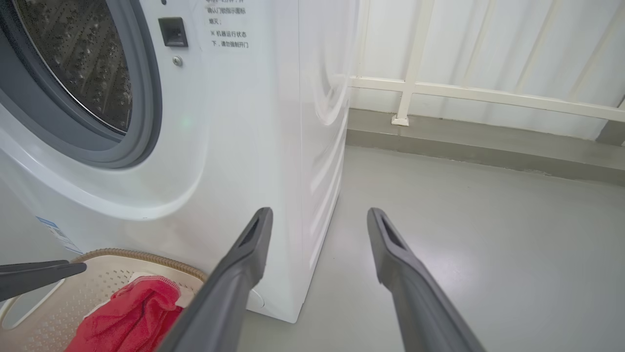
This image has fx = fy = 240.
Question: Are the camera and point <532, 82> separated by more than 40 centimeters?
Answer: Yes

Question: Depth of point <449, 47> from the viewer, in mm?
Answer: Looks like 850 millimeters.

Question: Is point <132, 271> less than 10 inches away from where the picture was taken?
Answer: No

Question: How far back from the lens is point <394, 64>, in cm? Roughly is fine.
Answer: Roughly 92 centimeters from the viewpoint.

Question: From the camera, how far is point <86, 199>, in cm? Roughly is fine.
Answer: The depth is 37 centimeters.

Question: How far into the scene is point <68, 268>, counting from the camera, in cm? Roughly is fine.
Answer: Around 34 centimeters.

